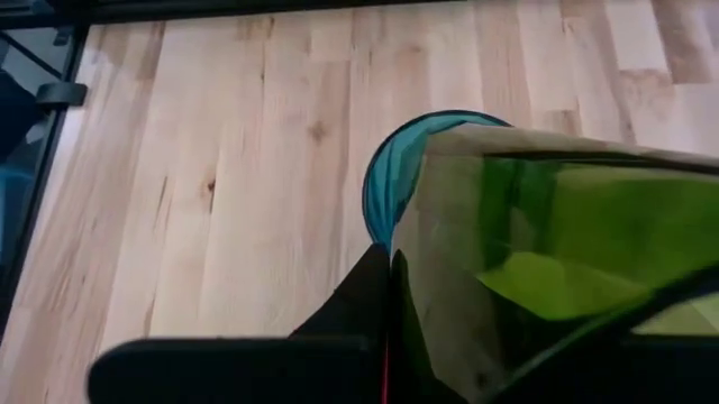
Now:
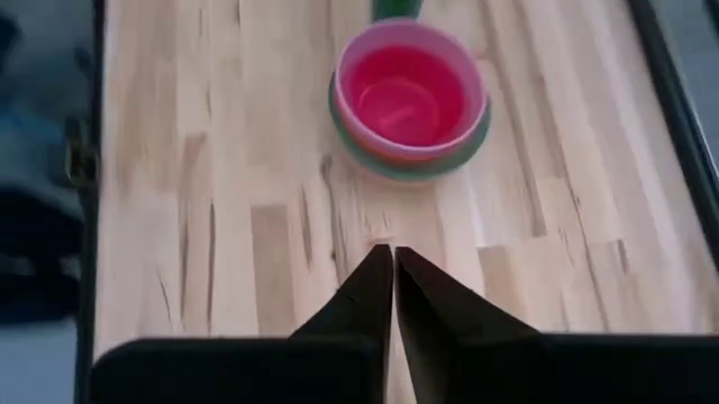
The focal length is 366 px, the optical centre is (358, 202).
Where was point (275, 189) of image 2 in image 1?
out of view
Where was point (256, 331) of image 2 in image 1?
out of view
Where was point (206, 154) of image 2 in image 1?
out of view
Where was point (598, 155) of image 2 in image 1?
out of view
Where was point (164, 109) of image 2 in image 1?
[87, 333]
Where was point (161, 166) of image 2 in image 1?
out of view
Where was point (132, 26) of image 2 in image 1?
[75, 196]
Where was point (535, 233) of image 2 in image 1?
out of view
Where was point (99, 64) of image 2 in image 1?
[23, 249]
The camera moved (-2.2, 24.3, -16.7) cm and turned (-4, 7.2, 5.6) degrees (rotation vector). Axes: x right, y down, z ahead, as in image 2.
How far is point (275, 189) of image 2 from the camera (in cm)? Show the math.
In image 1: out of view, so can't triangulate
Depth by eye ≈ 44.5 cm
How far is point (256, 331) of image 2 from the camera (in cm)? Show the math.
In image 1: out of view, so can't triangulate
Depth by eye ≈ 40.9 cm
